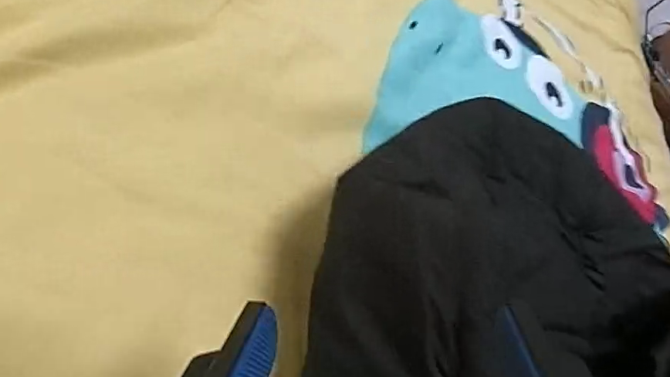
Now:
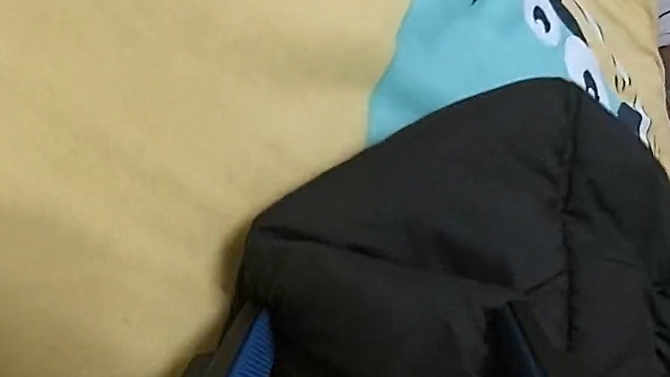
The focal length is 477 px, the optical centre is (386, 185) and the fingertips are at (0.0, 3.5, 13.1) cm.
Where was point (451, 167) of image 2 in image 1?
[404, 168]
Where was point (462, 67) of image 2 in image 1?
[427, 103]
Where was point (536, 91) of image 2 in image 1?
[468, 108]
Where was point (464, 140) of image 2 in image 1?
[414, 152]
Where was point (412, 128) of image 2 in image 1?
[376, 151]
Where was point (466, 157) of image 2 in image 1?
[413, 162]
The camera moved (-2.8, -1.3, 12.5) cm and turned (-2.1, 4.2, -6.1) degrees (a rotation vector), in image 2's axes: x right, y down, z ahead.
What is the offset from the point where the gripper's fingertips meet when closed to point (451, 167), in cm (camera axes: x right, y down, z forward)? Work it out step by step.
In image 1: (404, 168)
Lens distortion: small
Without the rotation = (404, 168) rotated by (2.1, -4.2, 6.1) degrees = (372, 151)
Disparity in x = 372 − 451 = -79 px
Pixels from centre = 372 − 386 = -14 px
Depth = (focal length × move right − pixels from centre × move ahead) / disparity = (477 × (-2.8) − (-14) × 12.5) / (-79) = (-1335.6 − (-175)) / (-79) = -1160.6 / (-79) = 14.7 cm
Right of the camera = (x − centre x) × depth / focal length = (451 − 386) × 14.7 / 477 = 2.0 cm
Down from the camera = (y − centre y) × depth / focal length = (167 − 185) × 14.7 / 477 = -0.6 cm
Offset = (right, down, depth) − fingertips = (2.0, -0.6, 14.7) − (0.0, 3.5, 13.1) = (2.0, -4.1, 1.6) cm
Between the fingers? no
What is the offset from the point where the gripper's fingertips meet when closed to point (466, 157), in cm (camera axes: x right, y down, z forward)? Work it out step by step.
In image 1: (413, 162)
Lens distortion: small
Without the rotation = (413, 162) rotated by (2.1, -4.2, 6.1) degrees = (381, 146)
Disparity in x = 381 − 466 = -85 px
Pixels from centre = 381 − 386 = -5 px
Depth = (focal length × move right − pixels from centre × move ahead) / disparity = (477 × (-2.8) − (-5) × 12.5) / (-85) = (-1335.6 − (-62.5)) / (-85) = -1273.1 / (-85) = 15.0 cm
Right of the camera = (x − centre x) × depth / focal length = (466 − 386) × 15.0 / 477 = 2.5 cm
Down from the camera = (y − centre y) × depth / focal length = (157 − 185) × 15.0 / 477 = -0.9 cm
Offset = (right, down, depth) − fingertips = (2.5, -0.9, 15.0) − (0.0, 3.5, 13.1) = (2.5, -4.4, 1.9) cm
Between the fingers? no
